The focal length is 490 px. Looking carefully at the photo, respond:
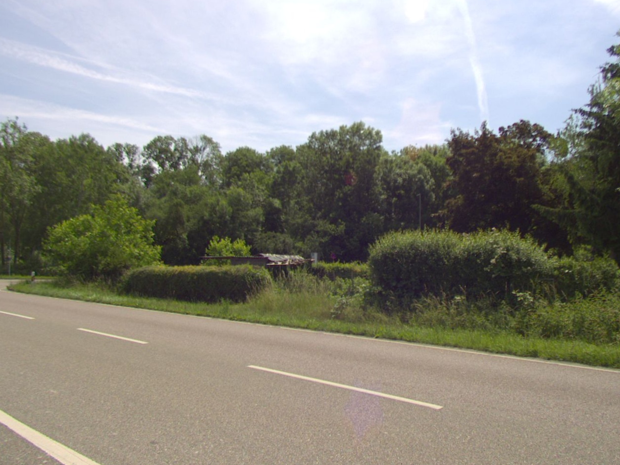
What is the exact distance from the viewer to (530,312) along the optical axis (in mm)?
10465

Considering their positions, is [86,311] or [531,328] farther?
[86,311]

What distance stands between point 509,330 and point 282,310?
7.06 meters

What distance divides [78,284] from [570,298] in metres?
25.3

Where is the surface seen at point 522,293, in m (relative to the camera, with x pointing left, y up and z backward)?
(-4.88, -1.35, -11.07)

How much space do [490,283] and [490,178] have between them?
88.2 ft

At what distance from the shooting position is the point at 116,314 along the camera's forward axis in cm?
1530

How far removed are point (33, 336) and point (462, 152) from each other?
31.0m

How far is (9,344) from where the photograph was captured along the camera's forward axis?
9154mm

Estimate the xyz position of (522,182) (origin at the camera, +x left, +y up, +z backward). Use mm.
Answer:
(-14308, 3248, -32685)

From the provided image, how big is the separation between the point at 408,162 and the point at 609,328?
173 feet

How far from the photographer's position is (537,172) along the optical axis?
111 ft

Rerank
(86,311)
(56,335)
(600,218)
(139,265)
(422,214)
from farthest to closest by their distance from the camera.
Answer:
(422,214), (139,265), (600,218), (86,311), (56,335)

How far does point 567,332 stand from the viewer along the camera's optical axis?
9154mm

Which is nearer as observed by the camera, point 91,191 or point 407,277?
point 407,277

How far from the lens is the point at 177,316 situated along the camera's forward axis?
14.9 meters

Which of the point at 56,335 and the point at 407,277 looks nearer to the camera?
the point at 56,335

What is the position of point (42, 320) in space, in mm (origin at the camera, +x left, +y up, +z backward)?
(6869, -2199, -12995)

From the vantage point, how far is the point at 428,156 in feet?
205

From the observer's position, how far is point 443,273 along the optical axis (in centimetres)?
1250

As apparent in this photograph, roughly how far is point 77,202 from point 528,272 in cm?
5427

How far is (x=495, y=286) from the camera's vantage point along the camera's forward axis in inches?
455

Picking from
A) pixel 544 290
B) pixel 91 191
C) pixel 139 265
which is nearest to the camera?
pixel 544 290
